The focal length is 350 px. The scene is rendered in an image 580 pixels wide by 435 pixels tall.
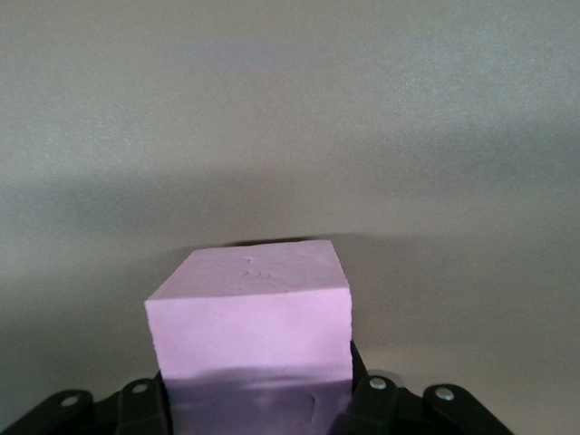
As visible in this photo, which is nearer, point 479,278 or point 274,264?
point 274,264

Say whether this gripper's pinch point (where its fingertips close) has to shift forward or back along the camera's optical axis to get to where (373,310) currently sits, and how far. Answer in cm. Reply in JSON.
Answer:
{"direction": "forward", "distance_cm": 2.1}

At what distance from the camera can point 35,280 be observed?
0.187 meters

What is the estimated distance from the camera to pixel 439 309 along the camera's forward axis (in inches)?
7.27

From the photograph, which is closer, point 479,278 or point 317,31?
point 317,31

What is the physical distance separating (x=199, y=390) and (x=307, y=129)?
118mm

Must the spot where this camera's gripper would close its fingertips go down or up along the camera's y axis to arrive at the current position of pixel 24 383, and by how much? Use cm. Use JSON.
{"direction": "down", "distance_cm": 3.4}

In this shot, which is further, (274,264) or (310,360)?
(274,264)

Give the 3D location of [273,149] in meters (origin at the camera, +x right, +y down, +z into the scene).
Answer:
(-0.009, -0.033, 0.170)

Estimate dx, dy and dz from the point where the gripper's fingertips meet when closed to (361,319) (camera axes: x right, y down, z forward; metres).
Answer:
(0.047, -0.006, 0.023)

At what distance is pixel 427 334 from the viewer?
188 mm

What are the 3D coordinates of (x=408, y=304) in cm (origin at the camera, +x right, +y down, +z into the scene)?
(6.1, 4.5, 18.4)

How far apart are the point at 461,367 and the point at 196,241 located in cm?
15.9

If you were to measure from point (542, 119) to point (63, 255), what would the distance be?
24.8cm

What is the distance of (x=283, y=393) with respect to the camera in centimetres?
11.3

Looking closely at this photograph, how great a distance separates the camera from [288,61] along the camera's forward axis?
0.161 metres

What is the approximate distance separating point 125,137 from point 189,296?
0.103 meters

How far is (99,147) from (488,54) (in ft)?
0.621

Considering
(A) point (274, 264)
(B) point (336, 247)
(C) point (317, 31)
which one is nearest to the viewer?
(A) point (274, 264)

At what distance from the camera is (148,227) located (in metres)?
0.179

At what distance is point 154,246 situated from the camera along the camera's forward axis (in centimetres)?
18.1

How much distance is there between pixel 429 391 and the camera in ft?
0.352

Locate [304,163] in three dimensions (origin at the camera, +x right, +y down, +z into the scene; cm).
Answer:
(0.6, -2.7, 17.1)

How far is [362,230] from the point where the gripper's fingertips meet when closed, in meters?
0.072

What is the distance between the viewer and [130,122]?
16.9cm

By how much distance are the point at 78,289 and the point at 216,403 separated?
119mm

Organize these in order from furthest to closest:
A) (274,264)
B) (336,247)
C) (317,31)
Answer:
(336,247) → (317,31) → (274,264)
